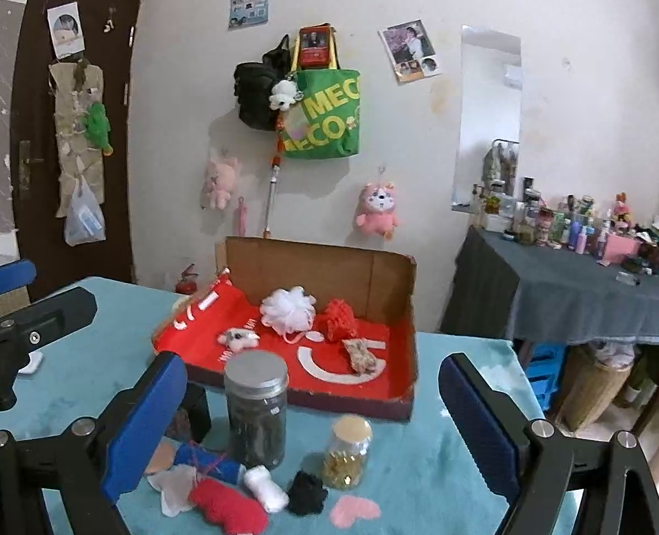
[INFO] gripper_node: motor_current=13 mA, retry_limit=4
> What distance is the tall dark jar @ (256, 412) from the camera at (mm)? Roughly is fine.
274
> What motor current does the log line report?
The log line reports a motor current of 13 mA.
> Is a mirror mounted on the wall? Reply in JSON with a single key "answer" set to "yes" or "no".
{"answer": "yes"}
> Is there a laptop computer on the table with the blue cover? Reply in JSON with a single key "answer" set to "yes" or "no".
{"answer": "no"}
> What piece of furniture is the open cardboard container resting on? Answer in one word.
Table
